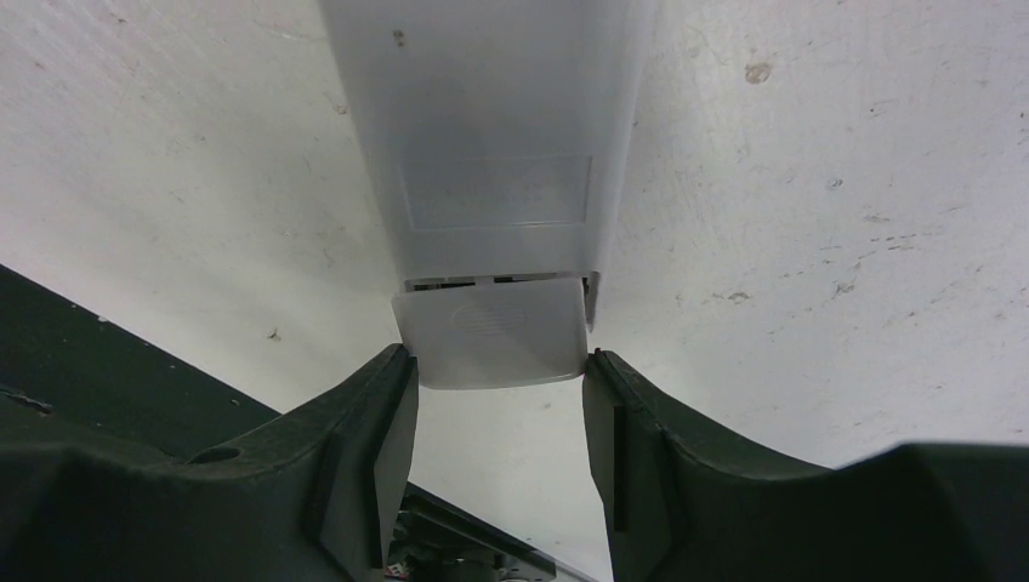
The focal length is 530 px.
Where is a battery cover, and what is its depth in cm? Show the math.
Position in the image: (492, 334)
Edge pixels: (404, 343), (585, 327)
Apparent size = √((585 - 404)² + (343 - 327)²) = 182 px
Actual size ≈ 4.8 cm
Depth = focal length × actual size / apparent size = 530 × 4.8 / 182 = 14.0 cm
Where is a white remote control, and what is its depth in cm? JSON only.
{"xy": [487, 121], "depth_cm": 9.9}
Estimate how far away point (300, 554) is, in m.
0.068
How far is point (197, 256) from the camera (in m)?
0.144
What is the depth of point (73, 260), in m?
0.142
